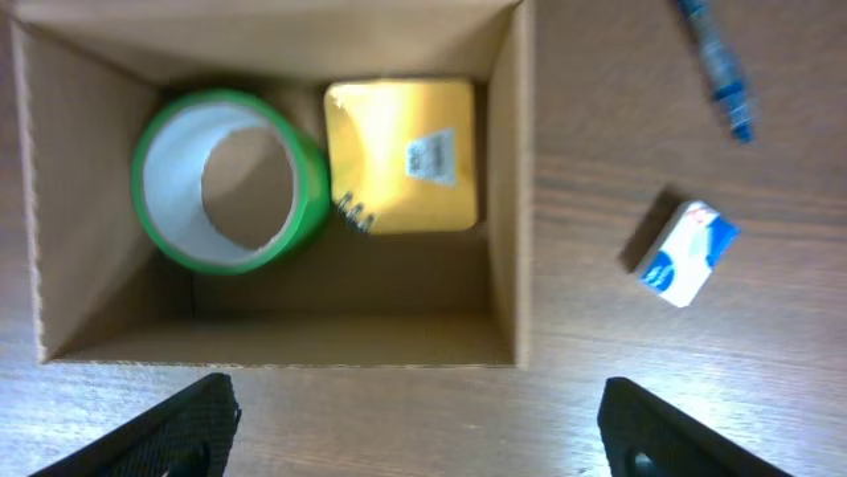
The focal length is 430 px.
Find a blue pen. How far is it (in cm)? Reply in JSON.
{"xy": [719, 60], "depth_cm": 23.8}
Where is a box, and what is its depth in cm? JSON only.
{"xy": [404, 300], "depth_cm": 26.1}
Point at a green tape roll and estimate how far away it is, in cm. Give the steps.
Position in the image: (213, 113)
Opposite edges: (150, 124), (296, 244)
Span in the image = sqrt((296 - 150)^2 + (244 - 124)^2) = 189 px
Real span: about 9.4 cm
Distance = focal length * real span / span in the image = 430 * 9.4 / 189 = 21.4 cm
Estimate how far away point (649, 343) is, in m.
0.254
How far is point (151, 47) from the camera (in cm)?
19.4
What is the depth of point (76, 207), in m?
0.182
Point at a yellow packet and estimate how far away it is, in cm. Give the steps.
Position in the image: (399, 119)
Opposite edges: (398, 80), (403, 233)
Span in the image = sqrt((403 - 398)^2 + (233 - 80)^2) = 153 px
Real span: about 8.2 cm
Distance = focal length * real span / span in the image = 430 * 8.2 / 153 = 23.0 cm
